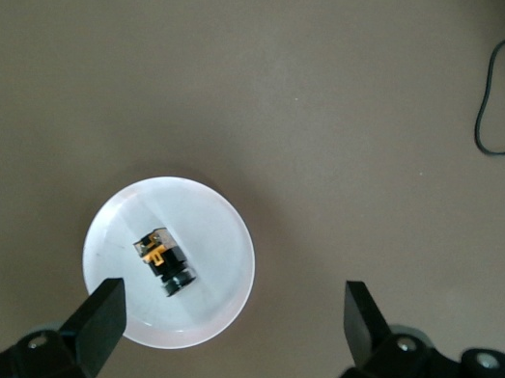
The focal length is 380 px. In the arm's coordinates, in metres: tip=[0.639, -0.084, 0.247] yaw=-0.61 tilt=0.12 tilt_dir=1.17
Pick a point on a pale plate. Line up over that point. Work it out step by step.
Pale plate: at (208, 229)
Going straight down, the gripper lands at: (257, 209)
Gap right in the picture ≈ -0.053 m
Gap up in the picture ≈ -0.020 m
Picture right, in the arm's axes = (cos(yaw), sin(yaw)) = (cos(-0.61), sin(-0.61)) = (0.820, -0.573)
Picture up, in the arm's axes = (-sin(yaw), cos(yaw)) = (0.573, 0.820)
Move = gap right × picture right + gap up × picture up = -0.053 × (0.820, -0.573) + (-0.020) × (0.573, 0.820) = (-0.055, 0.014) m
New position = tip + move = (0.639, -0.084) + (-0.055, 0.014) = (0.584, -0.070) m
Length of the move = √((-0.055)² + 0.014²) = 0.057 m
Lined up already (within 0.02 m)? 0.057 ≥ 0.02, so no
